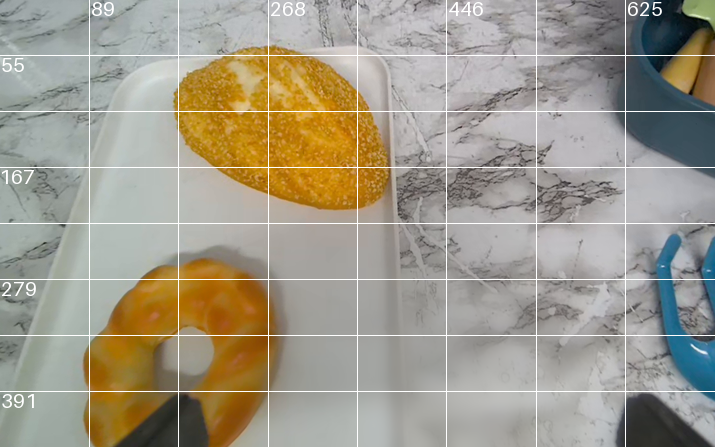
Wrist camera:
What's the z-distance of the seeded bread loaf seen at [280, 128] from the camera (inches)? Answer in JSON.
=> {"estimate_in": 10.7}
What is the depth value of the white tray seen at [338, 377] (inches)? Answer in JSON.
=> {"estimate_in": 10.4}
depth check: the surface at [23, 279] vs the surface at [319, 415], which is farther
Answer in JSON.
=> {"estimate": "surface at [23, 279]"}
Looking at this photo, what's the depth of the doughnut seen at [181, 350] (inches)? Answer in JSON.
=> {"estimate_in": 10.9}
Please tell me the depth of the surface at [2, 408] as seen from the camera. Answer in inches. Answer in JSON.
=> {"estimate_in": 11.3}
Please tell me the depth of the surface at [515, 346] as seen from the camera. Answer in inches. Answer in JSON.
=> {"estimate_in": 10.1}
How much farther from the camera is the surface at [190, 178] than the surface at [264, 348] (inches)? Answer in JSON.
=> {"estimate_in": 2.9}
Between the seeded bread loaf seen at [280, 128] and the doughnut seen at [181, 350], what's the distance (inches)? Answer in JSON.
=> {"estimate_in": 5.2}
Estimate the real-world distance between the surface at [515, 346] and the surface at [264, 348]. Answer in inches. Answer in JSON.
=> {"estimate_in": 5.6}
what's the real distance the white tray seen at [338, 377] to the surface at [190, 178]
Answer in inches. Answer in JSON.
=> {"estimate_in": 6.6}
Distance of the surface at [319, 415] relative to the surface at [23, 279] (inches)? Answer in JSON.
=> {"estimate_in": 8.4}
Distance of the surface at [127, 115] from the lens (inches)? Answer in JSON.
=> {"estimate_in": 14.2}
